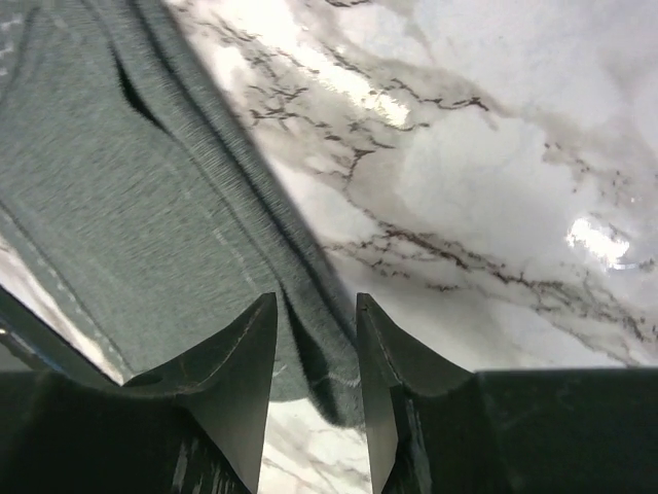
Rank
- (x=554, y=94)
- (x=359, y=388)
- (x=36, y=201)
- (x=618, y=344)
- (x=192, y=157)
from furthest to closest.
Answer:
(x=36, y=201) > (x=359, y=388) > (x=192, y=157) > (x=618, y=344) > (x=554, y=94)

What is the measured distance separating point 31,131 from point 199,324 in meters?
0.14

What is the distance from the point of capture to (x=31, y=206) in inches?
10.06

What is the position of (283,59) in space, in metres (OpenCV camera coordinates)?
(-0.016, -0.061, 0.130)

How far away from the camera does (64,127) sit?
0.658ft

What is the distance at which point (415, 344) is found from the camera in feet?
0.31

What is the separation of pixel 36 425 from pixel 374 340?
74 mm

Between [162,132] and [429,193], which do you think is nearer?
[429,193]

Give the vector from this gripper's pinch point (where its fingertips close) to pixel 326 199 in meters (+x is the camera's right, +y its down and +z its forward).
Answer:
(0.004, -0.038, 0.001)

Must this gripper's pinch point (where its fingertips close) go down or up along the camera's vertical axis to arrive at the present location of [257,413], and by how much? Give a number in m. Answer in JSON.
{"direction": "down", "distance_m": 0.024}

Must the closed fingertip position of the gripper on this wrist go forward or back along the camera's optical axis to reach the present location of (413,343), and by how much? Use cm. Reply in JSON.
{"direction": "back", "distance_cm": 5.3}

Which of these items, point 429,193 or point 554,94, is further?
point 429,193

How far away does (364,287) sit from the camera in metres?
0.16

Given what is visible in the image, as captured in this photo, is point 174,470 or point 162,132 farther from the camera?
point 162,132

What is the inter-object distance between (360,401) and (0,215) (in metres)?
0.28

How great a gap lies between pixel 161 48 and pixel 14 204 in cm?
19.3

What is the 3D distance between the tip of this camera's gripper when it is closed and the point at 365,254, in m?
0.03

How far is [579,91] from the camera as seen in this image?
3.85 inches

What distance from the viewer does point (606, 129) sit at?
0.324ft

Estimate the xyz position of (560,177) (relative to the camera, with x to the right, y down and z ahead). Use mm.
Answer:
(62, -19, 109)

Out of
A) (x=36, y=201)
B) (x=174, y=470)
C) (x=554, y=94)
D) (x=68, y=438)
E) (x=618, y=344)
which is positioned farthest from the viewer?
(x=36, y=201)

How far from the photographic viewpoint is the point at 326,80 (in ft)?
0.42

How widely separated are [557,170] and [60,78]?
20.9 centimetres

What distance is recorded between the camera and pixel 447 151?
0.12 metres

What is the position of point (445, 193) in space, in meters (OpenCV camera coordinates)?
(0.036, -0.017, 0.127)

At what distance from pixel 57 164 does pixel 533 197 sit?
0.772 ft

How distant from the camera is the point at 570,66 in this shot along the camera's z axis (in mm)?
96
